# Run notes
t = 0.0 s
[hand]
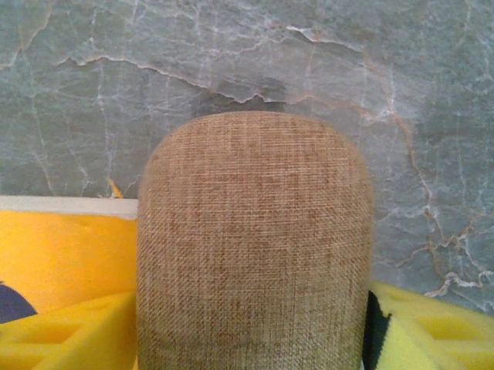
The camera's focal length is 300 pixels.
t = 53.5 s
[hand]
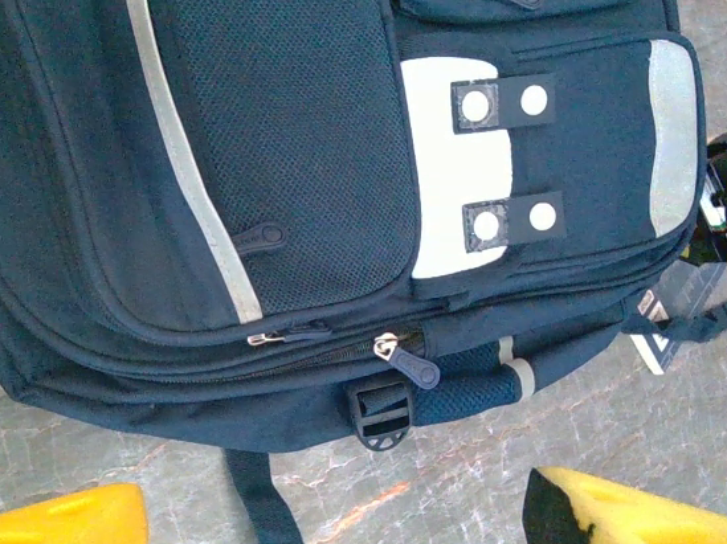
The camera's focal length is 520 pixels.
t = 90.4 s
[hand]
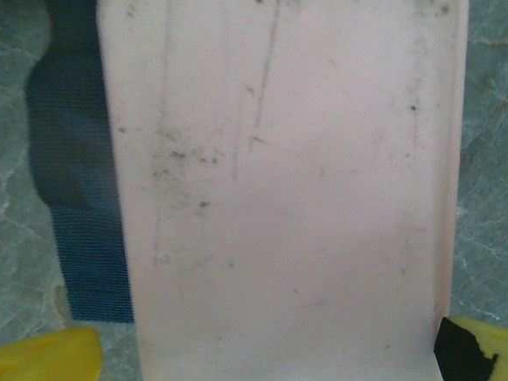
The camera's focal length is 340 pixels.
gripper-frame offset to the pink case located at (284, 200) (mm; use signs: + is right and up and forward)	[4, 37, 8]
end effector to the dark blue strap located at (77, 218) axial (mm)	35
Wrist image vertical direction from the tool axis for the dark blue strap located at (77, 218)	up
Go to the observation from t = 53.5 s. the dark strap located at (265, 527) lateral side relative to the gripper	left
